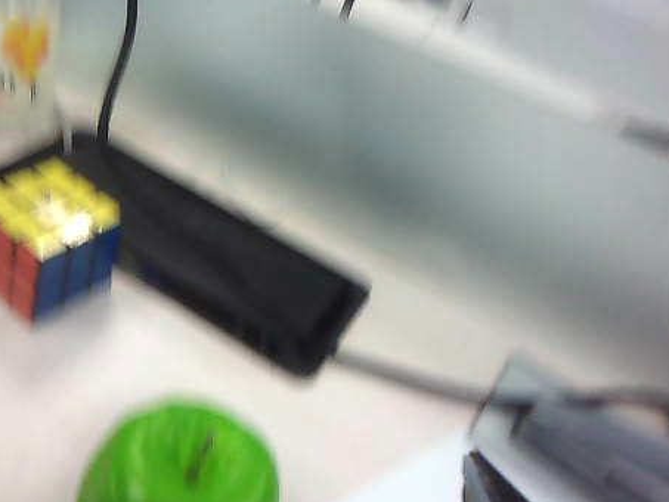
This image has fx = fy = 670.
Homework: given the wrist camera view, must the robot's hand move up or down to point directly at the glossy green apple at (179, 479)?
down
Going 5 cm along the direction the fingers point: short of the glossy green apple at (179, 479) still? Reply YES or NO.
YES
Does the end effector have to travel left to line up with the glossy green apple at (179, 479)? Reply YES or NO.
YES
